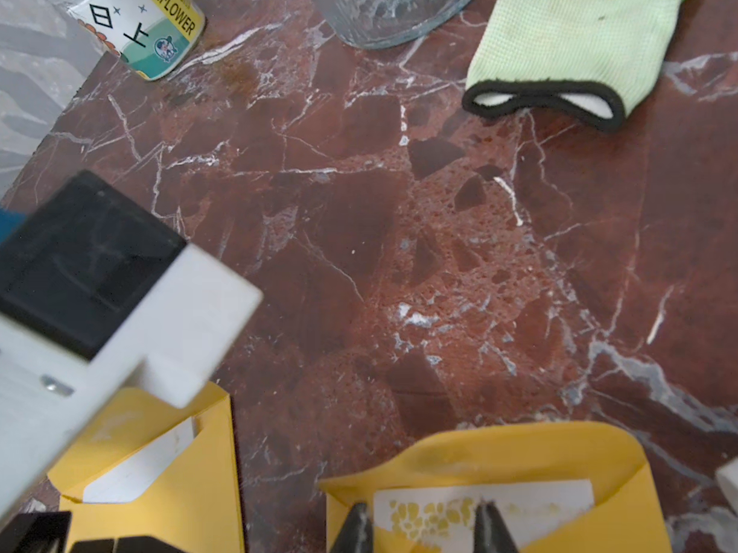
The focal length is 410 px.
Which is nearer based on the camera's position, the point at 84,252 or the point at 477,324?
the point at 84,252

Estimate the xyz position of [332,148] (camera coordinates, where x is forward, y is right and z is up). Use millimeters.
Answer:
(240, -19, 68)

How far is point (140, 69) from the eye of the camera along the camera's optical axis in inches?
15.34

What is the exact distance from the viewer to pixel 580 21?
17.3 centimetres

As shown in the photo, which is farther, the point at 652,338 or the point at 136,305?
the point at 652,338

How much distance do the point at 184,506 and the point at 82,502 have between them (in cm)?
7.0

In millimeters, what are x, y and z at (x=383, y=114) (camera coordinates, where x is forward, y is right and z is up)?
(229, 9, 83)

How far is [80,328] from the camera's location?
88 mm

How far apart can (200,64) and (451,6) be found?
23.3cm

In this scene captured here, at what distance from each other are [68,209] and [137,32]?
347mm

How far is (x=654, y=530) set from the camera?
101 millimetres

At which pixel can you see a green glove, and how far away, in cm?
(589, 18), 17.1 cm

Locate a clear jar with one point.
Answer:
[139, 18]

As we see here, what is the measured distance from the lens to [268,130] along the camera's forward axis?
27.8 centimetres

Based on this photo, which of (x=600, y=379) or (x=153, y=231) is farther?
(x=600, y=379)

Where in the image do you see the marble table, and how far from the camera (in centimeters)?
[734, 238], 12.0 centimeters

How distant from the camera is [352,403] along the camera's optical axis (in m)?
0.167

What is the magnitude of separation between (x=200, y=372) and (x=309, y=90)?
0.732 feet

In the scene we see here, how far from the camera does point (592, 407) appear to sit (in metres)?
0.123

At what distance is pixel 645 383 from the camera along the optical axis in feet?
0.386
